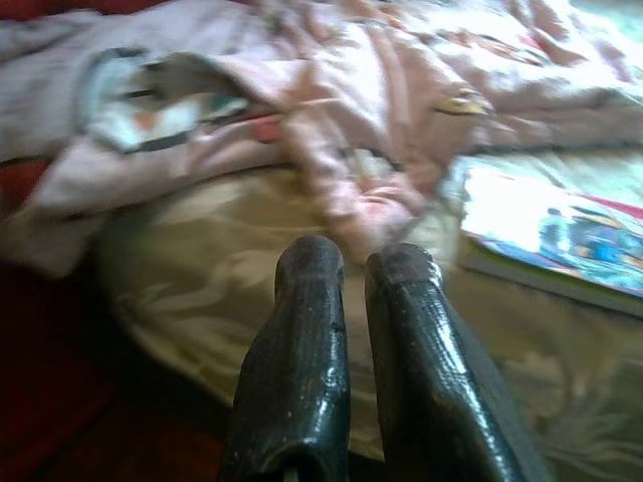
Let me know the depth of the point at [450, 171].
0.412 m.
Let me know the depth of the point at [554, 333].
0.319 m.
Let me know the depth of the point at [136, 231].
0.379 m.
Let me know the depth of the point at [30, 154].
0.354 m.
Let me know the depth of the point at [640, 392].
0.304 m.
Let me know the depth of the point at [310, 245].
0.092 m.
